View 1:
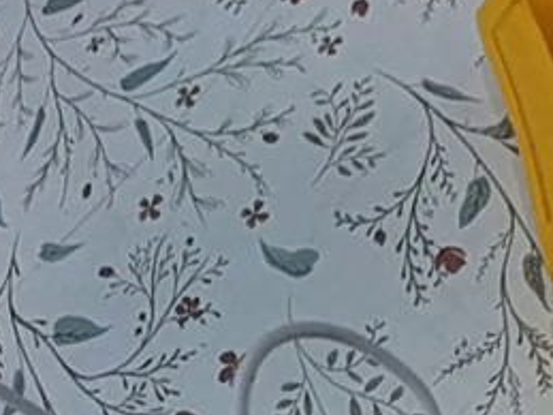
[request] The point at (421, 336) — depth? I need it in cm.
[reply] approx. 26.3 centimetres
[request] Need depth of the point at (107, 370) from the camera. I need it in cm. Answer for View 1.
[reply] approx. 30.5 centimetres
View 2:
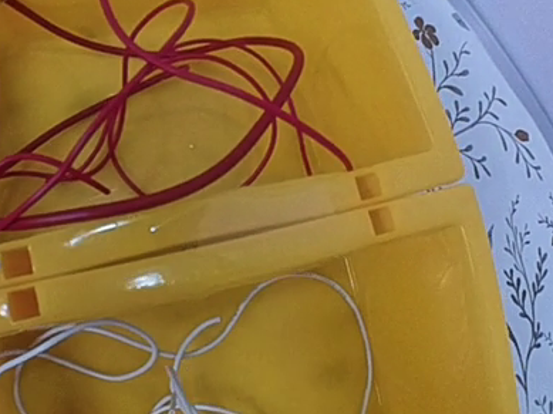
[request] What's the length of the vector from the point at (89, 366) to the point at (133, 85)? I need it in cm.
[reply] approx. 11.1 centimetres
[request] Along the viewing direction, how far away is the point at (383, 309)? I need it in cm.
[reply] approx. 18.0 centimetres
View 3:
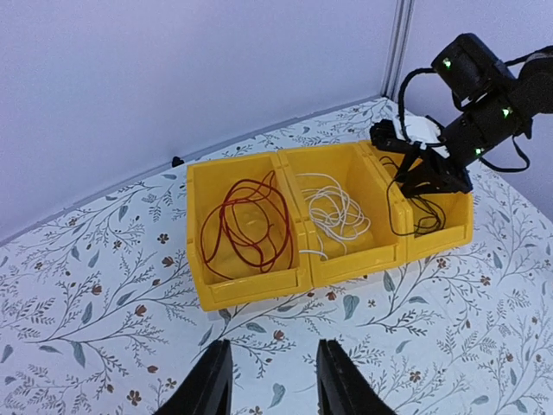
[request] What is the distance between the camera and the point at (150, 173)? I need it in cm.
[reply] approx. 49.7 centimetres
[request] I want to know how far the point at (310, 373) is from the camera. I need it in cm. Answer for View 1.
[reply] approx. 27.2 centimetres
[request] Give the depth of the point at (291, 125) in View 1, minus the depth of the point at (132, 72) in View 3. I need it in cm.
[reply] -5.1 centimetres
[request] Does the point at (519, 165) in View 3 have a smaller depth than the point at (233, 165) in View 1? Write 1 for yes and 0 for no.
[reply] 0
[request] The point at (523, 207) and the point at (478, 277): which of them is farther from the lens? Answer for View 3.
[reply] the point at (523, 207)
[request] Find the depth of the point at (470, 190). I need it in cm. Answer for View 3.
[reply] approx. 31.8 centimetres
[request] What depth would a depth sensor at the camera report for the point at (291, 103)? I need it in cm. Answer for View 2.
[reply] approx. 20.7 centimetres
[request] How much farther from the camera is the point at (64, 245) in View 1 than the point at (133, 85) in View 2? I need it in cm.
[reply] 16.2 centimetres
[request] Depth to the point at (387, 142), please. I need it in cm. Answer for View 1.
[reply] approx. 30.7 centimetres
